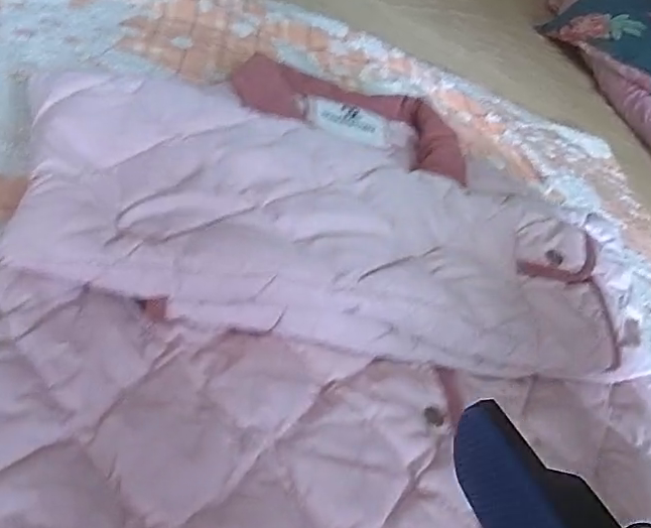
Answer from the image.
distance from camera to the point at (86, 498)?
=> About 24.1 cm.
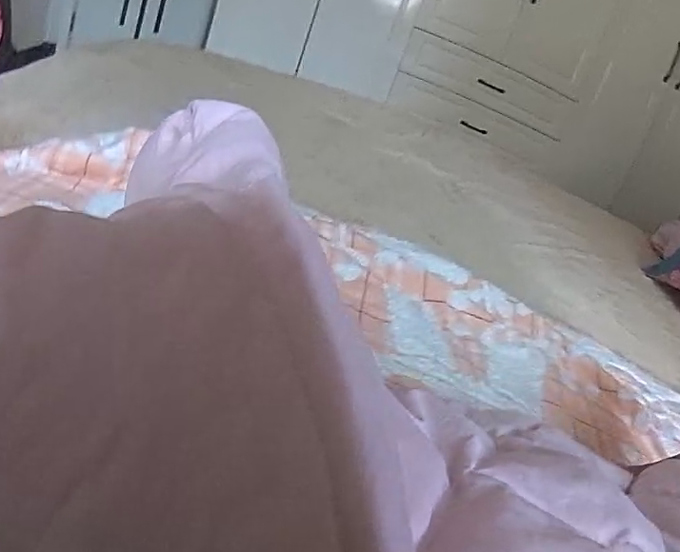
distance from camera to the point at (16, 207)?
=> About 46.0 cm.
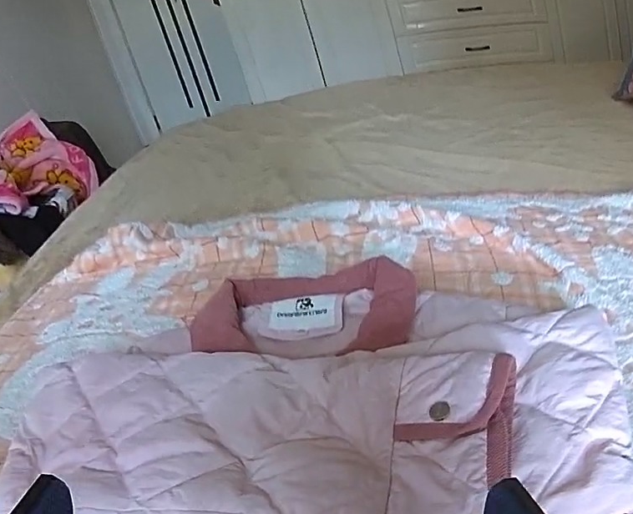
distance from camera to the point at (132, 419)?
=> About 37.1 cm.
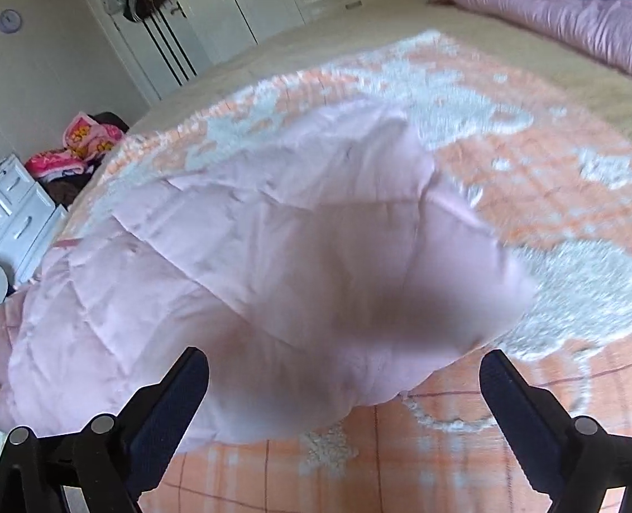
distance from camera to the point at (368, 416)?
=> About 19.2 cm.
